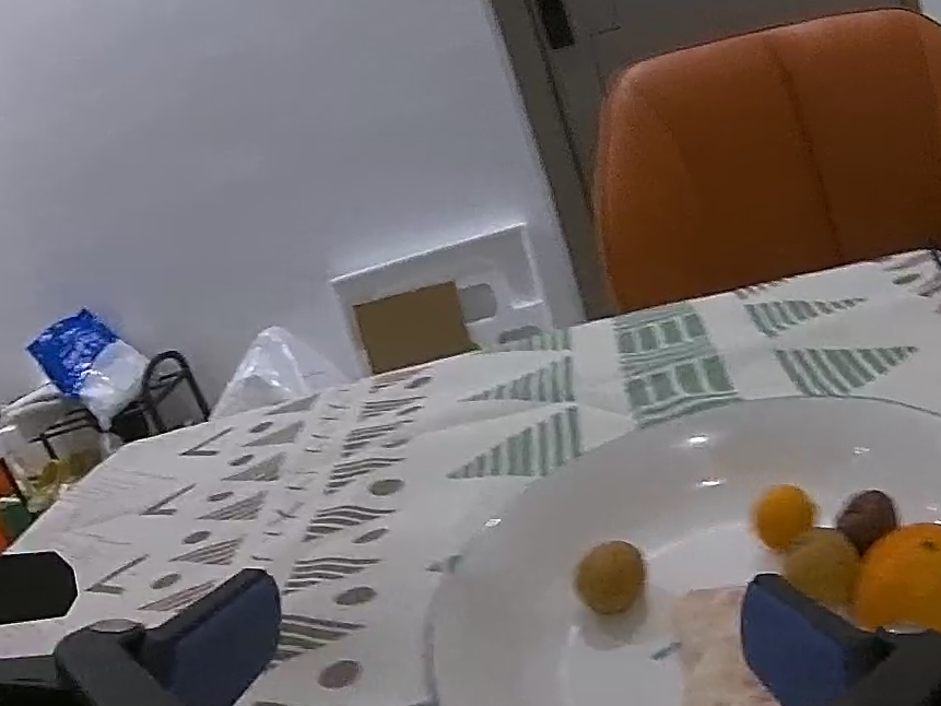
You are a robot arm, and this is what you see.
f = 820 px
(1) Suppose the small yellow fruit near (613, 574) and a cup placed at the exact middle of the image trade positions. Which way does the cup travel, left or right?
Solution: Right.
(2) Is it false that the small yellow fruit near (613, 574) sits left of the photo's centre?
Solution: Yes.
